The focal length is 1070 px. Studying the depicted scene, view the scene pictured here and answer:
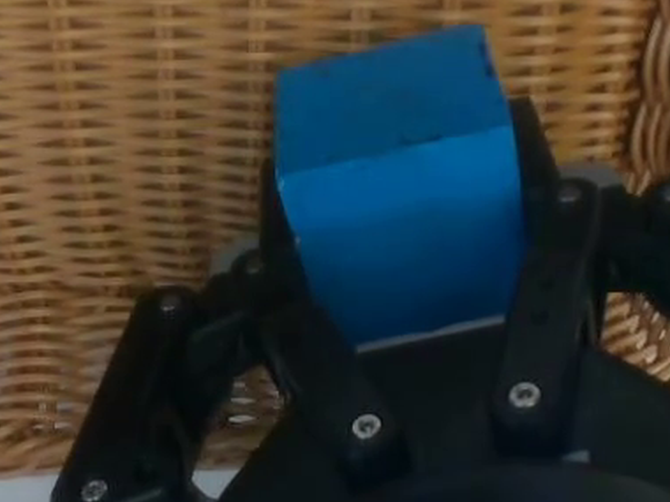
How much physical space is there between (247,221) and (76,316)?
0.059 meters

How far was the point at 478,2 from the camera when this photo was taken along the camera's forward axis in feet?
0.937

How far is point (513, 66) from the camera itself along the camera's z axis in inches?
11.64

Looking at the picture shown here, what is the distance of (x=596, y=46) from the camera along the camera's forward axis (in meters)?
0.294

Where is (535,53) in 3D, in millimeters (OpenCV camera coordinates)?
(53, -52, 294)

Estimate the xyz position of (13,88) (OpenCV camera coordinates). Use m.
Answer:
(-0.085, -0.043, 0.285)

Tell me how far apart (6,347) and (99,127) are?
71mm

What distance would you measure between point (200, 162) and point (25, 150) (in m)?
0.048

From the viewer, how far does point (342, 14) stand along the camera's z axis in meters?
0.284

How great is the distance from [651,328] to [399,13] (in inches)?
4.50

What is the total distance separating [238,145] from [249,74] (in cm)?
2.1

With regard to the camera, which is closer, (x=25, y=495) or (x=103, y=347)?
(x=103, y=347)

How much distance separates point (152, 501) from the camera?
14.8 cm

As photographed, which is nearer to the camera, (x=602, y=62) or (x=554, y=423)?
(x=554, y=423)

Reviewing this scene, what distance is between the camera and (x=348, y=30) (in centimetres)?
28.6

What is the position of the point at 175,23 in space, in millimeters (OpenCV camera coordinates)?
(-41, -59, 281)

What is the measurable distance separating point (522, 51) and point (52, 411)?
0.161 metres

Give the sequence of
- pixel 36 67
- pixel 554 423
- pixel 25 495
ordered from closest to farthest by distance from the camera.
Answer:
pixel 554 423
pixel 36 67
pixel 25 495

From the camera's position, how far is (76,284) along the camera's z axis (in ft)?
1.036

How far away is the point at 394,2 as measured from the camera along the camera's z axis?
0.283 m

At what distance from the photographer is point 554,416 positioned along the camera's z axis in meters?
0.133

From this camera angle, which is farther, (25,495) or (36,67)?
(25,495)

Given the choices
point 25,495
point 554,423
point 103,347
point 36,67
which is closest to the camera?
point 554,423
